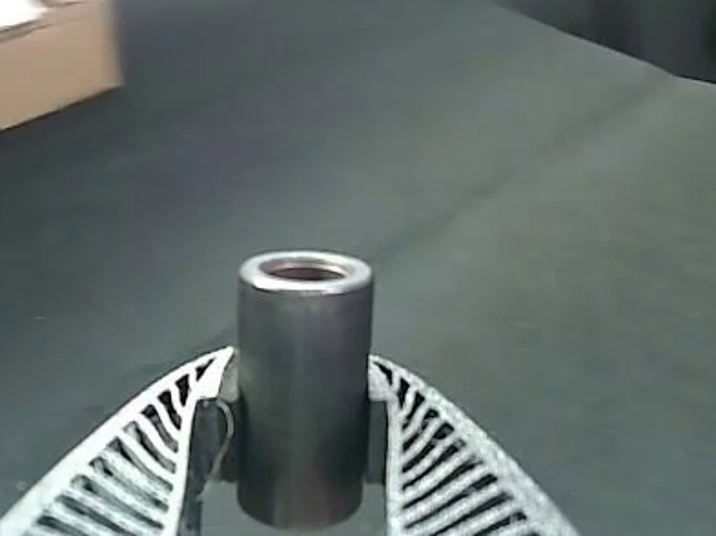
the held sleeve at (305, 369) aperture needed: 1.9 cm
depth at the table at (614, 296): 31.7 cm
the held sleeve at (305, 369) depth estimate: 11.8 cm
